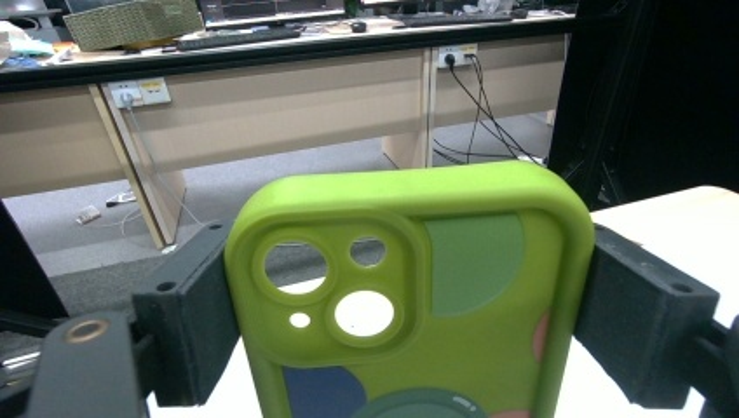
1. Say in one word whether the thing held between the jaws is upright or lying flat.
Upright
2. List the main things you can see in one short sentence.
There is a green phone case, a white table, a long desk with a woven-looking box and keyboards on it, wall-style sockets and some cables.
3. What is the direct line distance between the woven green-beige box at (131, 23) and the point at (668, 380)?
165.3 centimeters
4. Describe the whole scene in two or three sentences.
Two dark gripper jaws hold a lime-green phone case with camera cutouts and coloured patches above a white surface. Behind it is a long wooden-panelled desk with a dark edge, cluttered with keyboards and other items. Cables run from sockets under the desk down towards a grey floor.
